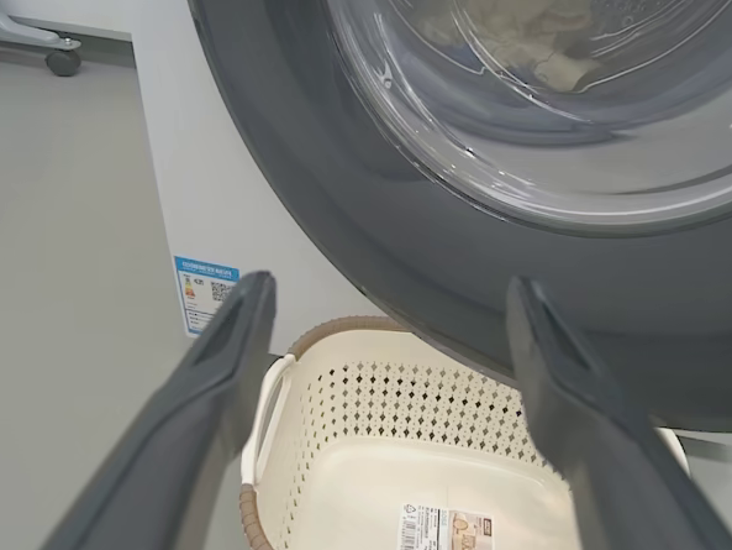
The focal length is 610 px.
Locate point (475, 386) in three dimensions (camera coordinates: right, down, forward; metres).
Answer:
(0.096, 0.097, 0.540)

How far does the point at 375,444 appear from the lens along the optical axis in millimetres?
588

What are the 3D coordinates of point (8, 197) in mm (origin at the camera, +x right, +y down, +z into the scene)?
(-522, -113, 879)

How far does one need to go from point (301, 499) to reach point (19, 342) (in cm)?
37.8

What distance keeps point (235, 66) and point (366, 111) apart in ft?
0.310

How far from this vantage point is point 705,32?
360 millimetres

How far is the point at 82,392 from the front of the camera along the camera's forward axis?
640 millimetres

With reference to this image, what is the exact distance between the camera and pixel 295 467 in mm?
525

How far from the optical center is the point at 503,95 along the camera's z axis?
419 millimetres

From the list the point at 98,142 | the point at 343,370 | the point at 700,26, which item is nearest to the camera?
the point at 700,26

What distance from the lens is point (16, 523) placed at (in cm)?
54.1

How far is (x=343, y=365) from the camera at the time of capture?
21.32 inches

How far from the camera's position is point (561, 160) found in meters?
0.418

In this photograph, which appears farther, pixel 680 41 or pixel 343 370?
pixel 343 370

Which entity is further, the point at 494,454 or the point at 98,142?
the point at 98,142

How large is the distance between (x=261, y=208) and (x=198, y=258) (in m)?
0.102

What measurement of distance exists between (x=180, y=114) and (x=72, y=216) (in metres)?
0.470

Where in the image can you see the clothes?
[520, 20]
